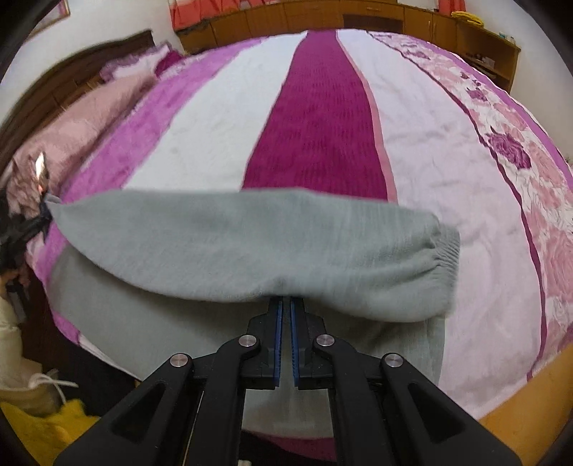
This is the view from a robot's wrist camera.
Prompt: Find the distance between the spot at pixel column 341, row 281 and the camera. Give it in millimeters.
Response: ~139 mm.

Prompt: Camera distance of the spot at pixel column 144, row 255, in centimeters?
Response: ~19.6 cm.

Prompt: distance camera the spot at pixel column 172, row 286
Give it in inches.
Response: ~6.7 in.

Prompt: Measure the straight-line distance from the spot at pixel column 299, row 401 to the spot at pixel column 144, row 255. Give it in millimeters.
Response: ~201 mm.

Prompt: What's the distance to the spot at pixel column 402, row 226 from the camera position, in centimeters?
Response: ~15.6 cm.

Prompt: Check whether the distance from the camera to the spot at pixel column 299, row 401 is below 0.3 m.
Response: Yes.

